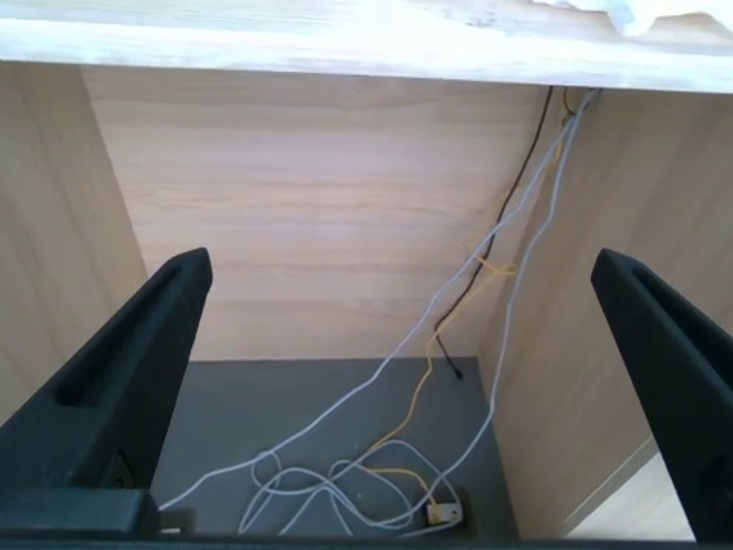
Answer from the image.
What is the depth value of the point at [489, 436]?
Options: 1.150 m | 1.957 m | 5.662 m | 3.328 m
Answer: 1.150 m
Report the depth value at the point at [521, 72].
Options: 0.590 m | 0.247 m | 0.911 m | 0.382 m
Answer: 0.247 m
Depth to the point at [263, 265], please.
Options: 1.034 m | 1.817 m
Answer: 1.034 m
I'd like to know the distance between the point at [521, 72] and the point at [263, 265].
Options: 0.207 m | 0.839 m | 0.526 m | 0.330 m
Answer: 0.839 m
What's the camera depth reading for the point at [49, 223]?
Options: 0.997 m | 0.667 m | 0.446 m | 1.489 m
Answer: 0.667 m
